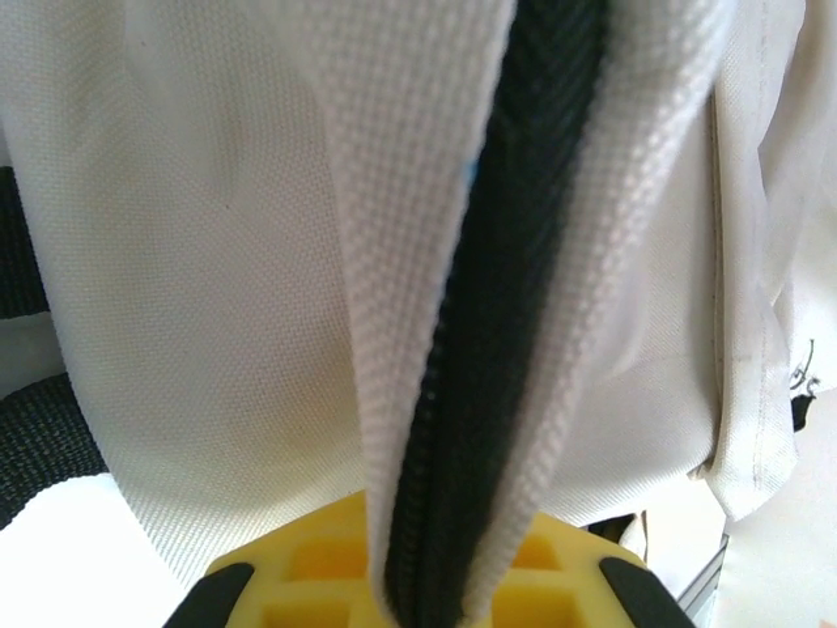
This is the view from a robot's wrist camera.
- What three-part shift, in the hand's frame, reaches the black zip tape near x=523, y=262? Reply in plain English.
- Estimate: 0.3 inches right, 2.2 inches up and 0.8 inches back.
